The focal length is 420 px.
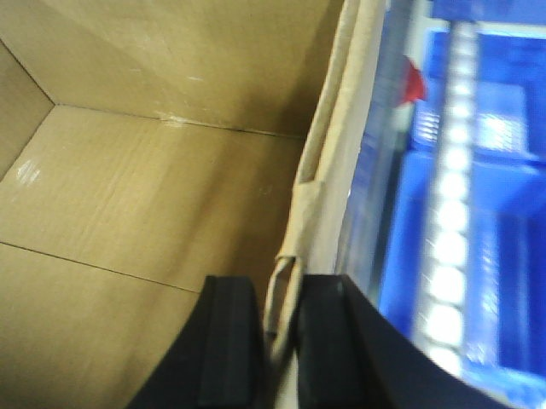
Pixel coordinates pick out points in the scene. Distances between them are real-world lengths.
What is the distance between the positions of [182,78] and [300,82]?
0.098 m

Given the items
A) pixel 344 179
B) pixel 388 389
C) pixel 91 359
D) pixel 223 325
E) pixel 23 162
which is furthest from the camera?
pixel 23 162

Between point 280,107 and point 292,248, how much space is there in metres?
0.243

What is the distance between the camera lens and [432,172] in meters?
0.441

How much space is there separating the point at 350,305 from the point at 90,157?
1.144 ft

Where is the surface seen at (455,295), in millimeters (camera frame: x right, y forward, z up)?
(153, 349, -90)

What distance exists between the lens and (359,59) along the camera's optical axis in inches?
5.34

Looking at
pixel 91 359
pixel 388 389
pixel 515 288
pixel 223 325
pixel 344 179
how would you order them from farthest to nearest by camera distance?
pixel 515 288
pixel 91 359
pixel 344 179
pixel 223 325
pixel 388 389

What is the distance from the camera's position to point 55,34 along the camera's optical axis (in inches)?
12.98

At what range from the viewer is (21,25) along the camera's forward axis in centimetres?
33.0

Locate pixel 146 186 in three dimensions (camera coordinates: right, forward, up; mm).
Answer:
(-107, 363, 1)

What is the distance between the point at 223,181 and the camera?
35.5 cm

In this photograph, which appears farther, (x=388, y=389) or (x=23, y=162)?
(x=23, y=162)

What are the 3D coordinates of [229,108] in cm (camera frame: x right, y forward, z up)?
(-3.5, 35.6, 6.6)

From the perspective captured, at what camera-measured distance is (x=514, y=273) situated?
754 mm

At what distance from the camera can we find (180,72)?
331mm

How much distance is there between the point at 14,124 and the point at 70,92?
57 mm

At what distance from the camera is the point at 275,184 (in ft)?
1.138

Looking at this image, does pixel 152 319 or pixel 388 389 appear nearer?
pixel 388 389

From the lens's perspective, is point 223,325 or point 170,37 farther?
point 170,37

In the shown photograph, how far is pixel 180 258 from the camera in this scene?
0.322 meters

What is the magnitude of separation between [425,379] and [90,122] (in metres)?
0.407

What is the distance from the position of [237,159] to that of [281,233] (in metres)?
0.078
